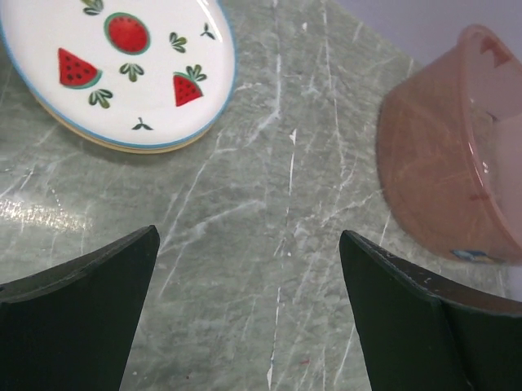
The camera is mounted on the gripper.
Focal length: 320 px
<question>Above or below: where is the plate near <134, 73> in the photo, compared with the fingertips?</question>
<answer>above</answer>
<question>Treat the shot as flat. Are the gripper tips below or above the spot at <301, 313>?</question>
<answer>above</answer>
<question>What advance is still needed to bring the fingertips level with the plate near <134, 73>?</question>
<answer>about 20.3 centimetres</answer>
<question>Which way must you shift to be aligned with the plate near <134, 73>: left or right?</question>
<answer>left</answer>
